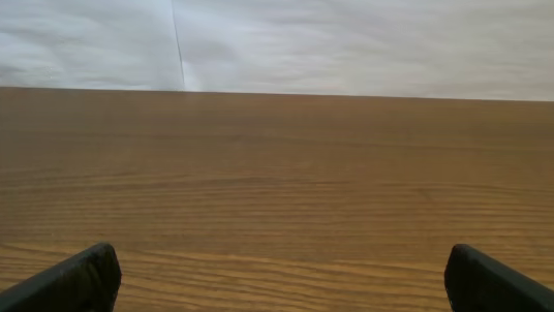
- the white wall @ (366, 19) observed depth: 0.55 m
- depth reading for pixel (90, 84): 0.66 m
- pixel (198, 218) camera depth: 0.36 m
